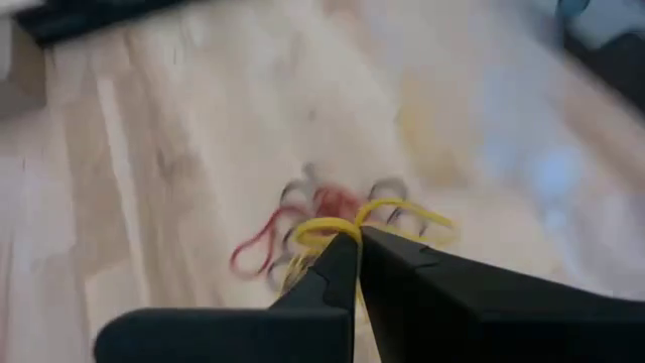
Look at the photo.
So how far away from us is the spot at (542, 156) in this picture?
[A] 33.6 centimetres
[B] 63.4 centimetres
A
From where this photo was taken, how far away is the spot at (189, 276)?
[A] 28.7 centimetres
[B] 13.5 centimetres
A
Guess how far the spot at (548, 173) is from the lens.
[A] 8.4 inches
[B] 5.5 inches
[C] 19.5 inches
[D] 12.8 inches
D
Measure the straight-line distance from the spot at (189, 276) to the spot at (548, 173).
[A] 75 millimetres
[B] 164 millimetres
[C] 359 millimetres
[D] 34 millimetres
C
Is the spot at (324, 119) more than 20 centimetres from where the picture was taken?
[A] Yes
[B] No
A
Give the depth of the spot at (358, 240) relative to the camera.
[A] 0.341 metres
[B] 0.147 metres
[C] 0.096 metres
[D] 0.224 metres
C
